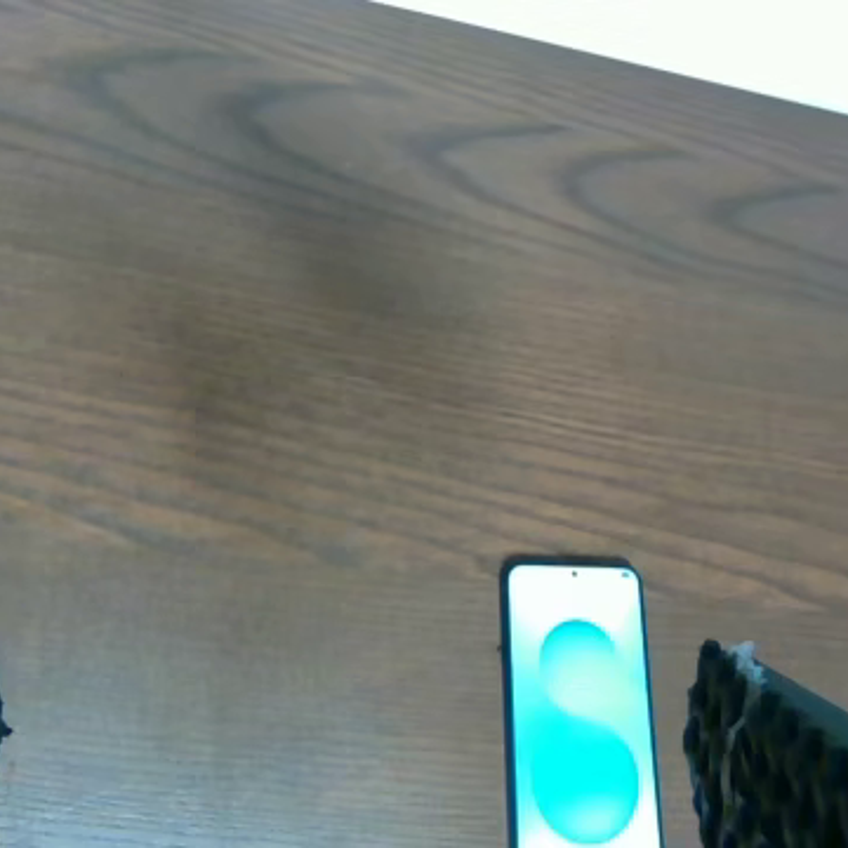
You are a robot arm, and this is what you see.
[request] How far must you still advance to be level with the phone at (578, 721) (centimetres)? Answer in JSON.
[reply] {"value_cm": 19.9}
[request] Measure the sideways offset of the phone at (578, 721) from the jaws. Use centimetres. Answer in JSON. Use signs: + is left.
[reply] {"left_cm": -11.0}
